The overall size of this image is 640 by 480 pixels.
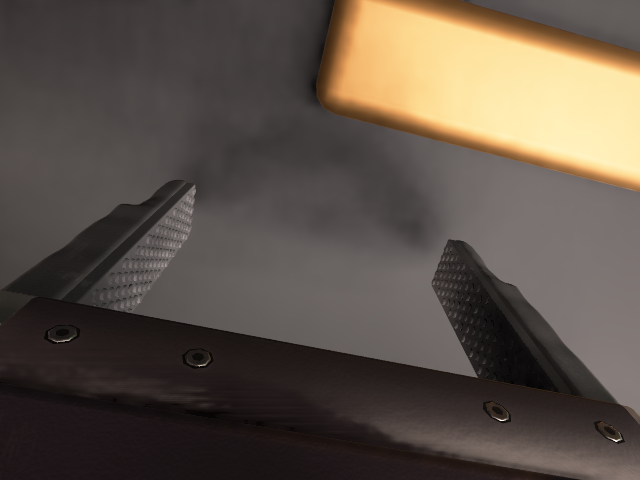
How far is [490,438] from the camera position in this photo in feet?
0.21

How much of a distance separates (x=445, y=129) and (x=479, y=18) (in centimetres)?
3.9

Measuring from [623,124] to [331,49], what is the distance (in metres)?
0.12

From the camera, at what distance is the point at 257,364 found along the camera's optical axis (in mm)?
68

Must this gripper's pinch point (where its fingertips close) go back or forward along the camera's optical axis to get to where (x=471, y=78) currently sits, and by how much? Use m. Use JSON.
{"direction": "back", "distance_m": 0.030}

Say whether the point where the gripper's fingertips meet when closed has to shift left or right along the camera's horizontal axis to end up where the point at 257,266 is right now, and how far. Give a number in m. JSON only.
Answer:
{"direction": "left", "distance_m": 0.032}

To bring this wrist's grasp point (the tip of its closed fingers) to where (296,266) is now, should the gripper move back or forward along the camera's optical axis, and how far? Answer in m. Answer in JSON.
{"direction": "forward", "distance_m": 0.033}

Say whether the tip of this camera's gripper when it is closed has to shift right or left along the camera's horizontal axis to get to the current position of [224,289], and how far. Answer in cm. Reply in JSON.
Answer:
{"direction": "left", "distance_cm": 5.0}

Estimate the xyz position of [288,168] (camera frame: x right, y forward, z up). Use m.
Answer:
(-0.015, 0.198, 0.034)

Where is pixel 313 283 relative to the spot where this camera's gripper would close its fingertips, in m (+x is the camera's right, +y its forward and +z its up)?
(-0.003, 0.037, -0.024)

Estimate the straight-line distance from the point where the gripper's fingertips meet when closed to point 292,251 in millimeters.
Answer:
33

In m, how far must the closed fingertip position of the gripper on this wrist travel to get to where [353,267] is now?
0.04

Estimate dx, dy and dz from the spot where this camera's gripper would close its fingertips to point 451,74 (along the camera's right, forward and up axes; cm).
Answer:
(4.9, -3.1, 5.9)

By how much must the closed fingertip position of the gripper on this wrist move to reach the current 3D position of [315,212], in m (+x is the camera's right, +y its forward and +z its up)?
(-0.002, 0.021, 0.012)

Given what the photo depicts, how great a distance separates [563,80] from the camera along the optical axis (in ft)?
0.51

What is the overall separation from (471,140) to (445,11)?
0.156ft

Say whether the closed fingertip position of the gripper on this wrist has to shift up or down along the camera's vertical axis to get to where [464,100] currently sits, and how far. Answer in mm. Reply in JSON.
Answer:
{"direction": "up", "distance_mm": 51}

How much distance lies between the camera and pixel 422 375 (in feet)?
0.25

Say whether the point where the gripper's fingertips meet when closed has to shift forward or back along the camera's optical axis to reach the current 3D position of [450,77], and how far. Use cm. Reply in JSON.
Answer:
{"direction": "back", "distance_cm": 3.1}

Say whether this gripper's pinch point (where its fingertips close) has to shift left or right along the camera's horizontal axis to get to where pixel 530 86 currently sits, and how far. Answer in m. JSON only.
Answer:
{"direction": "right", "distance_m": 0.078}
